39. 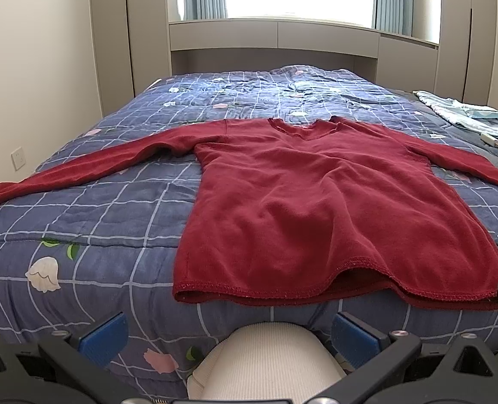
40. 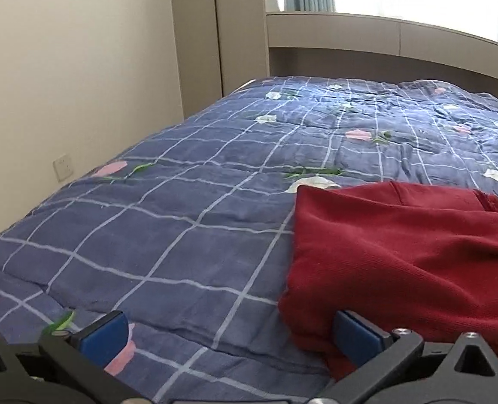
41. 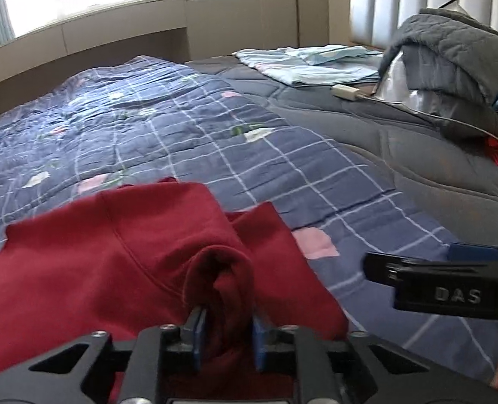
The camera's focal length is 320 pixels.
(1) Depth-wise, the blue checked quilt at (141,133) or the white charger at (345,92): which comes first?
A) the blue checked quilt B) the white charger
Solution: A) the blue checked quilt
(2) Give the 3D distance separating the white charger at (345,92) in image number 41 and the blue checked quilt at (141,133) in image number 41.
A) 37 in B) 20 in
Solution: B) 20 in
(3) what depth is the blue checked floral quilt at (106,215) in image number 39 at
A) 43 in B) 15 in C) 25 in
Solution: B) 15 in
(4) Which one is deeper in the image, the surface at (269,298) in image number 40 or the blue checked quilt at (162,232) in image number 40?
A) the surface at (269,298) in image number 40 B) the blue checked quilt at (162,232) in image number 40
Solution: B) the blue checked quilt at (162,232) in image number 40
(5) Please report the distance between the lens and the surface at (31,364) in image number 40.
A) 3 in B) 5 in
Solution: A) 3 in
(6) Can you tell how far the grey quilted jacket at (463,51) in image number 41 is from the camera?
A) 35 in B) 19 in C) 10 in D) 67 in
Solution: B) 19 in
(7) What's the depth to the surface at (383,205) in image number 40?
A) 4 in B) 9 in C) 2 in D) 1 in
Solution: B) 9 in
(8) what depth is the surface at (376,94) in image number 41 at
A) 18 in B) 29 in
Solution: B) 29 in
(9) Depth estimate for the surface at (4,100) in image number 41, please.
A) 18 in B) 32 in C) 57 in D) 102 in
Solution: C) 57 in
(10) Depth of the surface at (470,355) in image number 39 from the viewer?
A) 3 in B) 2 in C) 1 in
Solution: A) 3 in
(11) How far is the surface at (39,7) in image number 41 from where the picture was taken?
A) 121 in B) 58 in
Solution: B) 58 in
